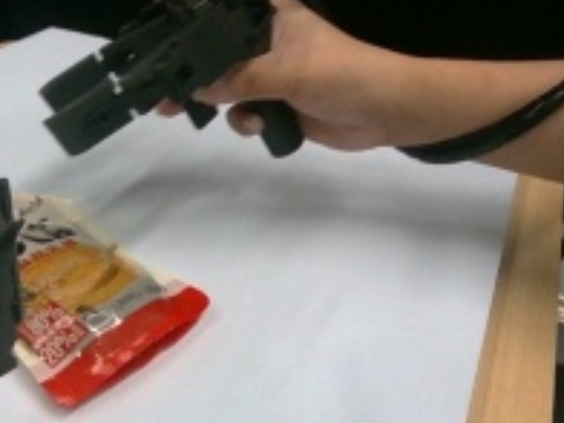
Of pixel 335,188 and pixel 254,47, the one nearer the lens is pixel 254,47.
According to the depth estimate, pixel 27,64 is 0.588 m from the camera.
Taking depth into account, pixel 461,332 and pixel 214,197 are 0.181 m apart.
